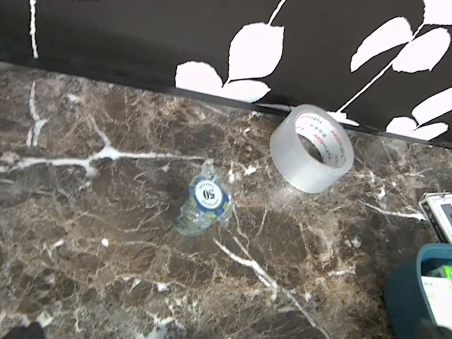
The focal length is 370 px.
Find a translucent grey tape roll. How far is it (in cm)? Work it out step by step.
Pixel: (309, 175)
Edge pixels: (283, 121), (339, 177)
Size in pixels = √((339 - 283)² + (177 - 121)²) = 79 px
True size ≈ 9.2 cm
Depth = focal length × true size / size in pixels = 370 × 9.2 / 79 = 43.1 cm
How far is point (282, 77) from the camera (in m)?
0.513
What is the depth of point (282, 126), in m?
0.467
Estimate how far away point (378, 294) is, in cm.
43.0
